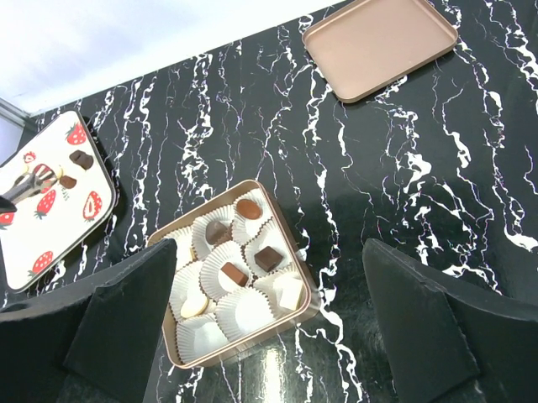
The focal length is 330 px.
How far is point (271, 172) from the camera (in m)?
0.494
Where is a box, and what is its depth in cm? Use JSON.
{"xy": [251, 341], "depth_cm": 37.6}
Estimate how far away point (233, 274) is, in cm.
43.1
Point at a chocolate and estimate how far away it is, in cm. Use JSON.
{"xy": [268, 258], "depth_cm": 42.4}
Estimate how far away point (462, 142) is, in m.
0.409
